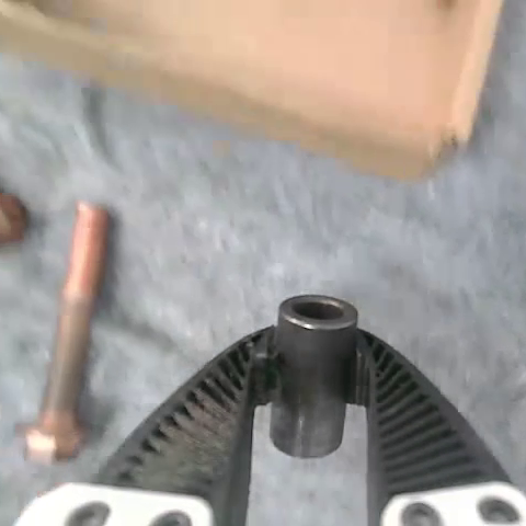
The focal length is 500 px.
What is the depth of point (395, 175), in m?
0.16
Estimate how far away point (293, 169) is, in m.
0.17
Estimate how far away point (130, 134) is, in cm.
16.8
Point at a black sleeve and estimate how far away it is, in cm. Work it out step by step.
Pixel: (311, 378)
Opposite edges: (309, 458), (318, 294)
Size in the image = √((318 - 309)² + (458 - 294)²) = 164 px
Physical size ≈ 3.9 cm
Depth = focal length × physical size / size in the image = 500 × 3.9 / 164 = 11.9 cm
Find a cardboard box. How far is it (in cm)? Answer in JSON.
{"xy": [260, 77], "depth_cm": 17.4}
